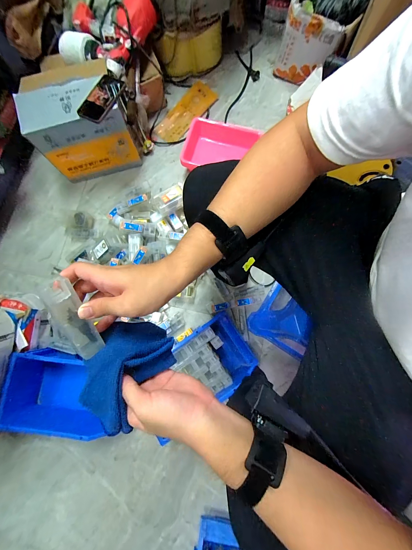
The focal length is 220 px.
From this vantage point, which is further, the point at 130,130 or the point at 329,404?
the point at 130,130

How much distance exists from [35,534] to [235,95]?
1702 millimetres

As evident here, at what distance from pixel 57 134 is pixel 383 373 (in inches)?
37.98

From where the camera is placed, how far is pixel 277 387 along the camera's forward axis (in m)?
0.736

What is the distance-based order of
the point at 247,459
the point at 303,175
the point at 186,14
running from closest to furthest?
the point at 247,459
the point at 303,175
the point at 186,14

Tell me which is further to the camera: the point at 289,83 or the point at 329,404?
the point at 289,83

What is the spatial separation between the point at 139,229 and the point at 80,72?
53.9cm

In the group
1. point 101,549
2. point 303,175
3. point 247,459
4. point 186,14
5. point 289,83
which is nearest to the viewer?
point 247,459

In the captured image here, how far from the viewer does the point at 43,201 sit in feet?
2.838

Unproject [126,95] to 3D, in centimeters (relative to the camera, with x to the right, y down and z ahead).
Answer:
(-26.7, -60.8, 74.9)

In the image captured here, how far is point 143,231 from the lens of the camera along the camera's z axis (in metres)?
0.761

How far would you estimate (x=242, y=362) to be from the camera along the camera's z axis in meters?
0.716

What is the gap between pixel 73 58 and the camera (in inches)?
27.69

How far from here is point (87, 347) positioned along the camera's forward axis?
0.932 feet

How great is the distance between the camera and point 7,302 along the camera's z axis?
2.183 feet

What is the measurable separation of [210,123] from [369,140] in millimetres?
784

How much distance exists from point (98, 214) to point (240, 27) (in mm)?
1009

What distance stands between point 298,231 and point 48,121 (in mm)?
759

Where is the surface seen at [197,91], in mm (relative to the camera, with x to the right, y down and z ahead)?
(-36, -772, 931)

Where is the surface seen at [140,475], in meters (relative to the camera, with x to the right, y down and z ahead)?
(-0.207, 0.630, 0.698)

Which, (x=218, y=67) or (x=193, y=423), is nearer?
(x=193, y=423)

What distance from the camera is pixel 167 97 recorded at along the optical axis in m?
0.963

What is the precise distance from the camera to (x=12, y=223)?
0.845 meters
